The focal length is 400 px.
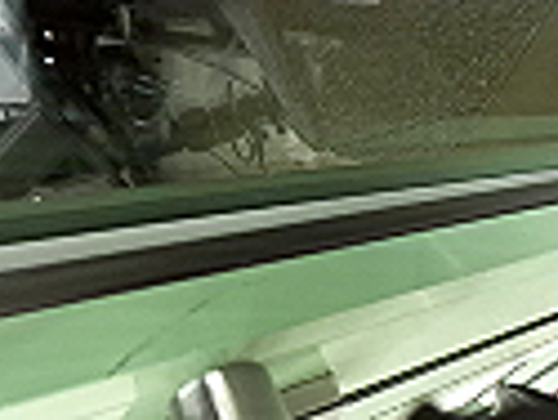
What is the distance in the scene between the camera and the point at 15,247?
0.476 feet

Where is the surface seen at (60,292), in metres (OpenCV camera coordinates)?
(-0.072, 0.028, 0.141)

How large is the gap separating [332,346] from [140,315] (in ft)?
0.307

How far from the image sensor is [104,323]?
143 millimetres

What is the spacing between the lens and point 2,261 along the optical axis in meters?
0.141

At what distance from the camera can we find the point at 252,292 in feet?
0.521

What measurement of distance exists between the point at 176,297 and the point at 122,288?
0.060ft

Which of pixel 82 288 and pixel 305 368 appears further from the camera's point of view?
pixel 305 368

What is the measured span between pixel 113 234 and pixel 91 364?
0.149 ft

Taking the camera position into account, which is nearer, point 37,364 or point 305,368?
point 37,364

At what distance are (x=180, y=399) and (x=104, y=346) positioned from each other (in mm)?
45

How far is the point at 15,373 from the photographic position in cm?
13.4

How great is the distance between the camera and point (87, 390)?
0.147 meters

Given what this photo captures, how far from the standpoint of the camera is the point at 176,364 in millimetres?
156

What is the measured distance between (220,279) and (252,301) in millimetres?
16

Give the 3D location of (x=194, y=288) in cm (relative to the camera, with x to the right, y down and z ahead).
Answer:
(-3.1, 2.9, 15.2)

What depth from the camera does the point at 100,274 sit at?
0.146 metres

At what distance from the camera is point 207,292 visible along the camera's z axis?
15.4cm

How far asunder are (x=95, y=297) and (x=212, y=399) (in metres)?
0.060

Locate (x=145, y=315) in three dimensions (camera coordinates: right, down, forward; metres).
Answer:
(-0.047, 0.037, 0.147)

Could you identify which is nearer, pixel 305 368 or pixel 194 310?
pixel 194 310
